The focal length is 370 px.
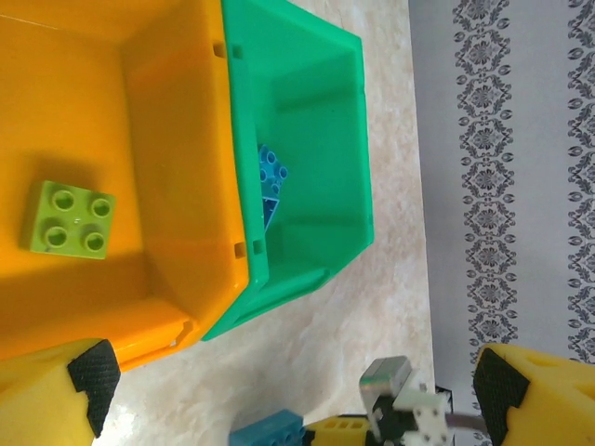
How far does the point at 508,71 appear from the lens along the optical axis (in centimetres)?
49.3

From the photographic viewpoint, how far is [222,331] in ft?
0.697

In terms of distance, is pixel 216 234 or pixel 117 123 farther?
pixel 117 123

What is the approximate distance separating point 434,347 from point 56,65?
665mm

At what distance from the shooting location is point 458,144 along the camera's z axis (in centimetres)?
55.3

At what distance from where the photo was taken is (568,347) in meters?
0.515

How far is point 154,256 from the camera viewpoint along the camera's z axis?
0.203 m

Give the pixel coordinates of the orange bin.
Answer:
(166, 140)

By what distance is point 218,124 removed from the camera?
0.519 ft

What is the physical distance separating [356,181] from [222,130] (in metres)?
0.122

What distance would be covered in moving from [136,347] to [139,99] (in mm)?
125

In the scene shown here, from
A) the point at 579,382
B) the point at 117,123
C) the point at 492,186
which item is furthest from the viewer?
the point at 492,186

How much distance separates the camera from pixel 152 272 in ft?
0.683

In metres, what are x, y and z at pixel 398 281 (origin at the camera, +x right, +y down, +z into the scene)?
(0.140, 0.072, 0.478)

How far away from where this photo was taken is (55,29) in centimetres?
17.4

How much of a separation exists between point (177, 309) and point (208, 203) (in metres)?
0.066

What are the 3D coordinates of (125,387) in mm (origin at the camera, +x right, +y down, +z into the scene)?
(-94, 92, 207)

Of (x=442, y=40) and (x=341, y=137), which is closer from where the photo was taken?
(x=341, y=137)
